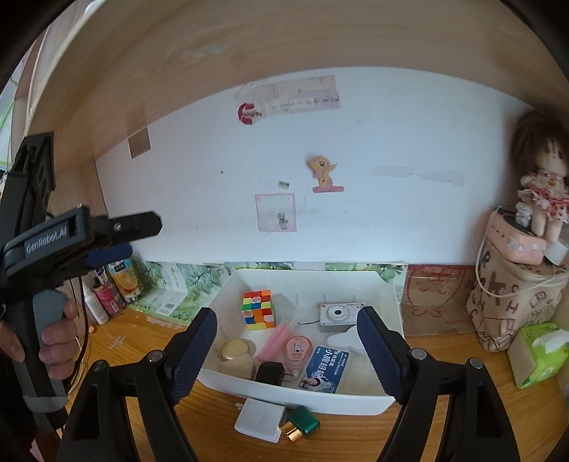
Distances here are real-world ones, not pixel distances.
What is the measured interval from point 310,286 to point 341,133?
0.939 feet

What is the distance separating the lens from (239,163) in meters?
0.36

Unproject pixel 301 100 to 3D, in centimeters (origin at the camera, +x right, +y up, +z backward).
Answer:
(2.1, 23.3, -28.0)

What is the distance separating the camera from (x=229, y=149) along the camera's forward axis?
346 millimetres

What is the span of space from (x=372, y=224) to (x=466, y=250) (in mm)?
204

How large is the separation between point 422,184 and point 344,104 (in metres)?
0.17

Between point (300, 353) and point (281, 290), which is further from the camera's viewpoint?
point (281, 290)

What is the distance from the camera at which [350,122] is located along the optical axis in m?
0.28

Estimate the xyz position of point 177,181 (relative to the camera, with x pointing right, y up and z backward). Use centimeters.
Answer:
(-23.2, 14.7, -40.1)

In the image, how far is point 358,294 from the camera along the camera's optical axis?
0.41 meters

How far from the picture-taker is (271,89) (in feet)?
0.92

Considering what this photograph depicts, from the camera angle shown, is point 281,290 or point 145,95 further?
point 281,290

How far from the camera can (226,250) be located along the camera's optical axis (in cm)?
44.9

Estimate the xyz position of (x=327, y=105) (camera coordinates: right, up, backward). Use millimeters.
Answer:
(59, 220, -275)

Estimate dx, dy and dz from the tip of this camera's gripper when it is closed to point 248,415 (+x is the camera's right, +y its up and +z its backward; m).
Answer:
(-0.054, -0.180, -0.097)

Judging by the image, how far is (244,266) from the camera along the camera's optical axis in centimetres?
45.6

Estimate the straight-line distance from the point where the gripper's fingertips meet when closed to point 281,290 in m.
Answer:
0.33

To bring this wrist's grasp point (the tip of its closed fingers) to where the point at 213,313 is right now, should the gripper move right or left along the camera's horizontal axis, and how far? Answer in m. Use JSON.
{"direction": "left", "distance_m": 0.040}

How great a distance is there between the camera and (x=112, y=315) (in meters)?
0.48

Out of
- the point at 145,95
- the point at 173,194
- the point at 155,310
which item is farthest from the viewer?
the point at 155,310

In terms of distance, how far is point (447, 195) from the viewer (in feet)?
0.94

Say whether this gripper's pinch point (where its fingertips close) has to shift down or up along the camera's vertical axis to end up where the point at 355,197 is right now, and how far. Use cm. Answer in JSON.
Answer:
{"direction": "up", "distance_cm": 12.3}

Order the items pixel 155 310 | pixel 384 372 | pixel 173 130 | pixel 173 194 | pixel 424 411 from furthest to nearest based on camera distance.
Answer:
pixel 155 310, pixel 173 194, pixel 173 130, pixel 384 372, pixel 424 411

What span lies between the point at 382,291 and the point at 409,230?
5.03 inches

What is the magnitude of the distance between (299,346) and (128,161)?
56.7cm

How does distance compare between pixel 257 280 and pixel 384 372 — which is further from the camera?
pixel 257 280

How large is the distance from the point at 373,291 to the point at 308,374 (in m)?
0.21
